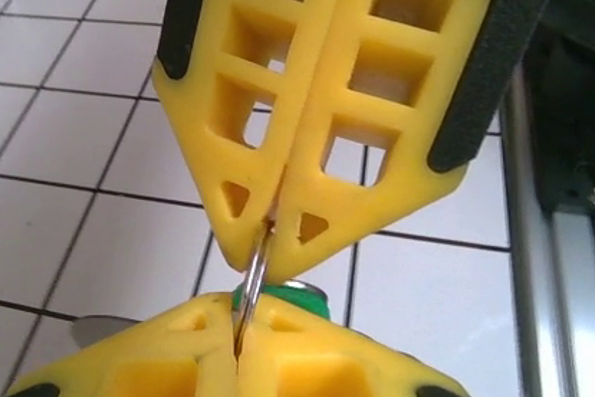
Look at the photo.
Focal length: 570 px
the tile seen at (62, 143) along-axis distance ahead of gripper ... 35 cm
the tile seen at (62, 143) left-right offset from the jaws ... left: 14 cm
